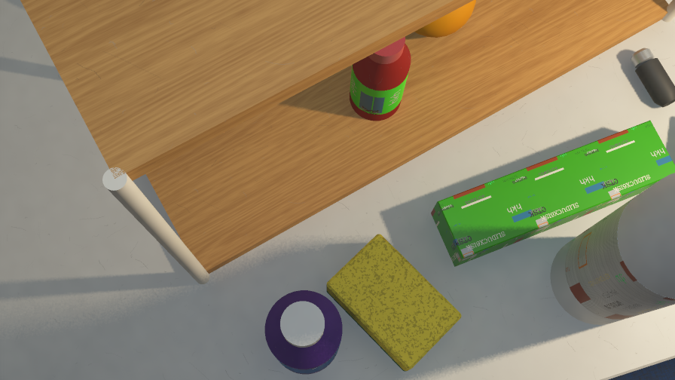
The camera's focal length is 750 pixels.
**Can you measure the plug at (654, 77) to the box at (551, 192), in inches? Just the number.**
6.2

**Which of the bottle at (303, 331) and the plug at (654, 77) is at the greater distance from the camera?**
plug

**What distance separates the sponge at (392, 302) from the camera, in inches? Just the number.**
23.3

